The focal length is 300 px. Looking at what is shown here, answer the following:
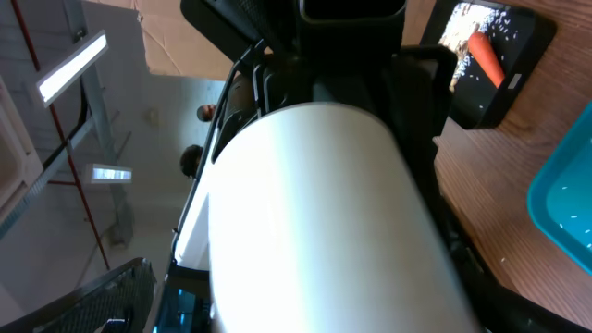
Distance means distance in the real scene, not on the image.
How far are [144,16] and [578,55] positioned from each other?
82.2 centimetres

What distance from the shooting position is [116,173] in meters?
4.126

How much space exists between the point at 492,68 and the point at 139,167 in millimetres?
4665

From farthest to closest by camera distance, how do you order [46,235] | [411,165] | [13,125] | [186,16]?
[46,235] > [13,125] > [186,16] > [411,165]

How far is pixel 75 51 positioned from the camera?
274.6 cm

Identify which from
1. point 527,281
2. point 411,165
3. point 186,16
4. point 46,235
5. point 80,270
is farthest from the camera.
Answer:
point 80,270

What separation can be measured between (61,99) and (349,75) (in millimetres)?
4327

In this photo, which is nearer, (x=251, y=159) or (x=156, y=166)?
(x=251, y=159)

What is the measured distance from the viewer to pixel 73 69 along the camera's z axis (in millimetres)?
2677

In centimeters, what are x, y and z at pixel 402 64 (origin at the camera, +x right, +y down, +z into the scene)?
(4.9, -4.5, 13.3)

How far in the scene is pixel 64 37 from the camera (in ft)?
10.678

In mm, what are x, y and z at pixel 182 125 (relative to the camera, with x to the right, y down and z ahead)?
(-1506, -541, 4076)

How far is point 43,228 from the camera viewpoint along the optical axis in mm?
3540

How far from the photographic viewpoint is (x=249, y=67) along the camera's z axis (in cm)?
21.1

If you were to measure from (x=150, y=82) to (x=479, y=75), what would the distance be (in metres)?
3.974

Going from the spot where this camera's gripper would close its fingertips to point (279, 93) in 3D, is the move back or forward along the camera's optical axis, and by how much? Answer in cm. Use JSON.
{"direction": "forward", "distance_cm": 3.3}

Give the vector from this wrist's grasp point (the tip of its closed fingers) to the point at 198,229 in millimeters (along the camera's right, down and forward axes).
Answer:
(-106, 38, 242)

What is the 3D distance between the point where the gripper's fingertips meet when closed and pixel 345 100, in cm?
6.7

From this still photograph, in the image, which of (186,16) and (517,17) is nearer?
(186,16)

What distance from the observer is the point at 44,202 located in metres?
3.529

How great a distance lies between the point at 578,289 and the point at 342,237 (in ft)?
1.494

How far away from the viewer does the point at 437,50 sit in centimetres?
14.8

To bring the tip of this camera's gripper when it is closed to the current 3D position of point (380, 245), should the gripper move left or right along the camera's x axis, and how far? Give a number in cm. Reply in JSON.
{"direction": "right", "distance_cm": 1.9}

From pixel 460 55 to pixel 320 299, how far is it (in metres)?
0.650

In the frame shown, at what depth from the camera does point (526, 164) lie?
0.429m

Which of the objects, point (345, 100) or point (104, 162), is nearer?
point (345, 100)

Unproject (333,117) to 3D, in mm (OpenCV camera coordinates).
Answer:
(12, -14, 89)
